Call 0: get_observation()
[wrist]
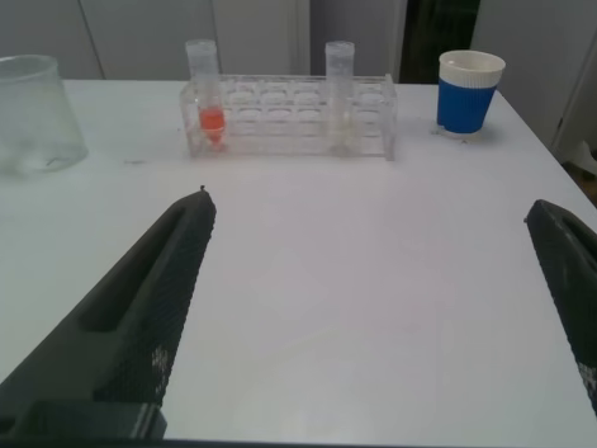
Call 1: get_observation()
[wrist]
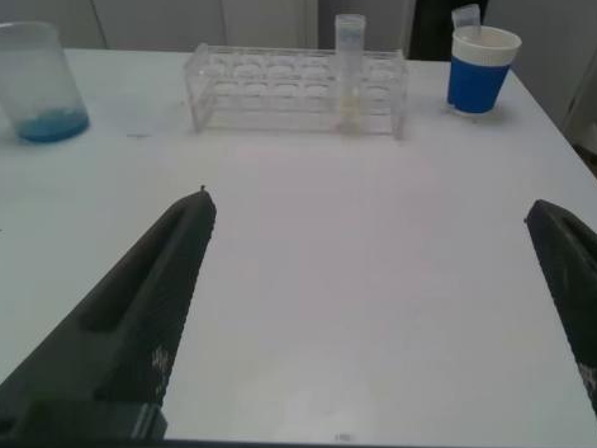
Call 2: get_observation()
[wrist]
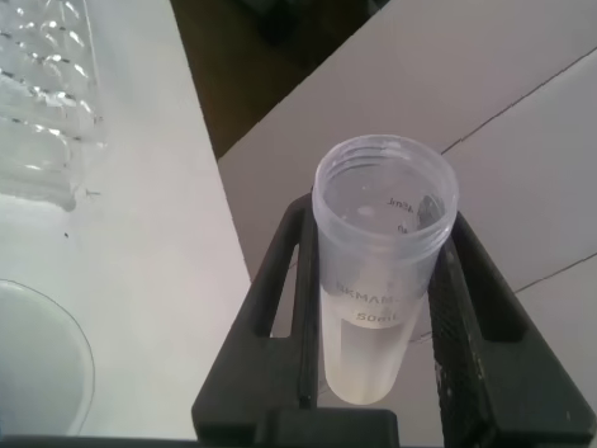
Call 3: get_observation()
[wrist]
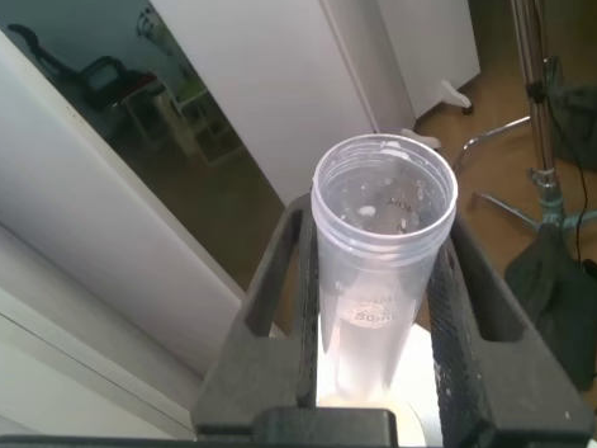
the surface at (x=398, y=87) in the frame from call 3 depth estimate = 1.617 meters.
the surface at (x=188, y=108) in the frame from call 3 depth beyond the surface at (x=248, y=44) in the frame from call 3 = 1.499 meters.
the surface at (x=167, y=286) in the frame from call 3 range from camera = 0.991 meters.
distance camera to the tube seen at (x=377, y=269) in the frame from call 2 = 0.100 meters.
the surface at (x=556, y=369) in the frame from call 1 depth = 0.252 meters.
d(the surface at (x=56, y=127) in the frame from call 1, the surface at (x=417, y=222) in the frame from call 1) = 0.396 meters.
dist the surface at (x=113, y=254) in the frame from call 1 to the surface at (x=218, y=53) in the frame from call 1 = 0.273 meters.
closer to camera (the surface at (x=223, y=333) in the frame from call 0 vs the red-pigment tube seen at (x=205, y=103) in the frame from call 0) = The surface at (x=223, y=333) in the frame from call 0.
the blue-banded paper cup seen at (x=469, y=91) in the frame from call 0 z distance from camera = 0.468 meters.
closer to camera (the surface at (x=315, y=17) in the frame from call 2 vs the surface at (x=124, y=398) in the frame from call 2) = The surface at (x=124, y=398) in the frame from call 2.
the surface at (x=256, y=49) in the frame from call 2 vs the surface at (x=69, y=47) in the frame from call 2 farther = The surface at (x=256, y=49) in the frame from call 2.
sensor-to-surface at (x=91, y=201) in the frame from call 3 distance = 0.829 meters.
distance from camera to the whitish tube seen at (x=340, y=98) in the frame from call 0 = 0.458 meters.
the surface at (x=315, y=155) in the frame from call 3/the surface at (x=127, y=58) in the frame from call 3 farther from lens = The surface at (x=127, y=58) in the frame from call 3.
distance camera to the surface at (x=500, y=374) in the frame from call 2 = 0.068 meters.
